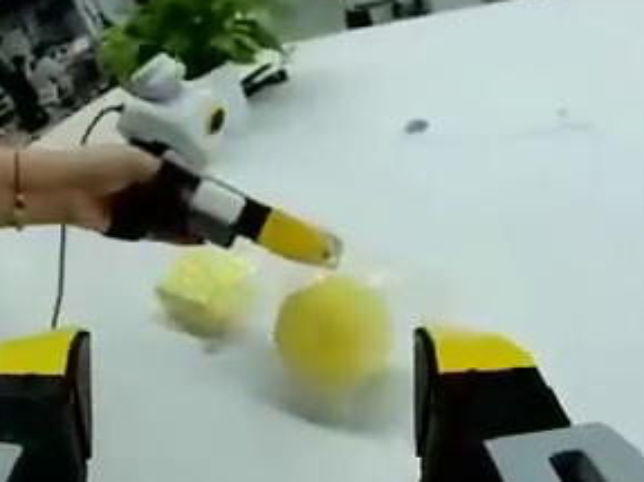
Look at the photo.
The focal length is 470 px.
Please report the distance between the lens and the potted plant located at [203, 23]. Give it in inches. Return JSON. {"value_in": 30.5}
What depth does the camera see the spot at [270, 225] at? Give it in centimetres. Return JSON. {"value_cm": 31.9}
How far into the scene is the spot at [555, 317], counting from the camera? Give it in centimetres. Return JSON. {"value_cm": 33.6}
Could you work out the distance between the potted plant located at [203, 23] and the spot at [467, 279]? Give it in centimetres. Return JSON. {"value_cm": 66.2}
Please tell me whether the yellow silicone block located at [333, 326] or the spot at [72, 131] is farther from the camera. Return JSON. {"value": "spot at [72, 131]"}
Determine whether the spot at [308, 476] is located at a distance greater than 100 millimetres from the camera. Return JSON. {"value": true}
